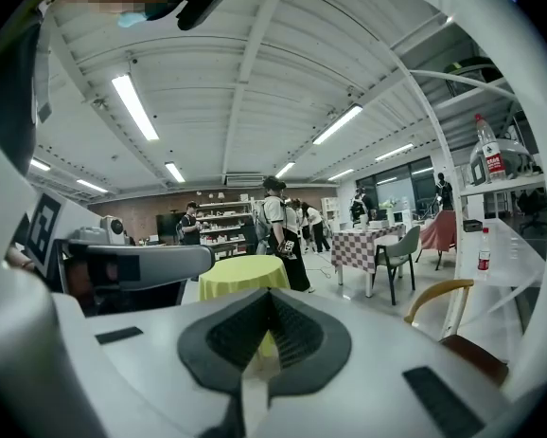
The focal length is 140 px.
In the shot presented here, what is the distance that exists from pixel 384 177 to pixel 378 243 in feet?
15.141

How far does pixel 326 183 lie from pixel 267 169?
97.24 inches

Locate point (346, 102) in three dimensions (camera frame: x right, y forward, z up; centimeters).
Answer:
(127.9, 190.7, 201.5)

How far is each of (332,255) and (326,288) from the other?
47.4 centimetres

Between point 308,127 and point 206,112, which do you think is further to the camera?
point 308,127

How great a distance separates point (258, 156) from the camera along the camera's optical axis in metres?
3.749

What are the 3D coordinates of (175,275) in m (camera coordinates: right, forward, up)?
(-0.072, 0.088, -0.042)

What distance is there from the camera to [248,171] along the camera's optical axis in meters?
4.617

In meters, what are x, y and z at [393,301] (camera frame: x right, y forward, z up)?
(1.213, 1.072, -0.828)

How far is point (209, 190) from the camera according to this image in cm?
463.1

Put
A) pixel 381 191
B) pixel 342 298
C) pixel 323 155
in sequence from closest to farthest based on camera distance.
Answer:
pixel 342 298 < pixel 323 155 < pixel 381 191

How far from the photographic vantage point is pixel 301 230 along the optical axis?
13.077ft

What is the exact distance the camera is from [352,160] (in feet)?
13.342

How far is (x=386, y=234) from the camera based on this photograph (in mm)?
1408

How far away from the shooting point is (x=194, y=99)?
1535 millimetres

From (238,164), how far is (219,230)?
2222 millimetres

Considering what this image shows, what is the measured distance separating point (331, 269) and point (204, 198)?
4.326 metres

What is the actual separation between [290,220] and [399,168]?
513.4 cm

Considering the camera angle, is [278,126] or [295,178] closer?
[278,126]

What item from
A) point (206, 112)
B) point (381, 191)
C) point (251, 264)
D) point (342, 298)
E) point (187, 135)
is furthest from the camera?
point (381, 191)

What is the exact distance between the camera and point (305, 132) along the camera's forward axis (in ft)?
9.218

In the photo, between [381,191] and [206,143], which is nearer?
[206,143]

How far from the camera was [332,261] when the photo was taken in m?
1.917
